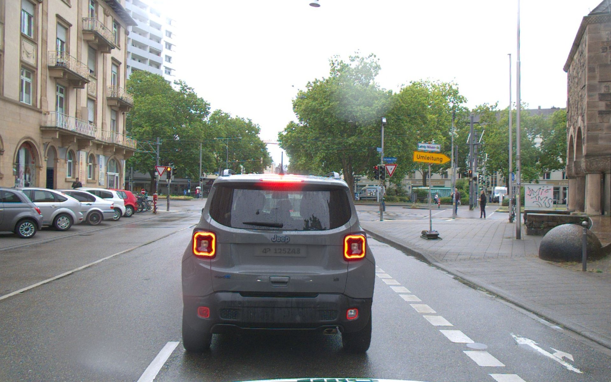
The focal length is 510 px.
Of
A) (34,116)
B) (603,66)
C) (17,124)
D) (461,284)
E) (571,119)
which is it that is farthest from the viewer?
(34,116)

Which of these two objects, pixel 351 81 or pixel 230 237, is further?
pixel 351 81

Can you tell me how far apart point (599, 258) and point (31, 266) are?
12.0 m

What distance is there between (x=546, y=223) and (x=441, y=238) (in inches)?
144

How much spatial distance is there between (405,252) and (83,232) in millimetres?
12328

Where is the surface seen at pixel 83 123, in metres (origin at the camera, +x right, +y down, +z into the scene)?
(-15.79, -4.25, 35.70)

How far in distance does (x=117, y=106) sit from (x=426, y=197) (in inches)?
1894

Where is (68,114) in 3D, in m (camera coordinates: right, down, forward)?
(-15.86, -4.62, 33.72)

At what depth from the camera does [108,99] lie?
40.8 meters

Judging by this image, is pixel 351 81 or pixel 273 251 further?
pixel 351 81

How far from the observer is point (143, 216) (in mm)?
29408

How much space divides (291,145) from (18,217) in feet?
193

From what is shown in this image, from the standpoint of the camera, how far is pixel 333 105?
7050 cm

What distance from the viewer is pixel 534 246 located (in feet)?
44.4

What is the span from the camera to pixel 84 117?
3570cm

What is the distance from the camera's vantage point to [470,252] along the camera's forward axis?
1253 centimetres

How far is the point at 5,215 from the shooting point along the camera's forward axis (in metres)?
15.9

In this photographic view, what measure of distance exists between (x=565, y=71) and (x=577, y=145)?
511cm

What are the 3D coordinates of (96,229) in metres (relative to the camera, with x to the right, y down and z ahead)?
(-8.63, 1.58, 20.71)

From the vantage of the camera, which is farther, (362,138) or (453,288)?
(362,138)

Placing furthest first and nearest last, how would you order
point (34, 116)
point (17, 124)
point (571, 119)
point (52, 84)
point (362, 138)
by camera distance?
point (362, 138), point (52, 84), point (34, 116), point (17, 124), point (571, 119)

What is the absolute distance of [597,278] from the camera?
9124 mm

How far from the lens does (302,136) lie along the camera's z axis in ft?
242
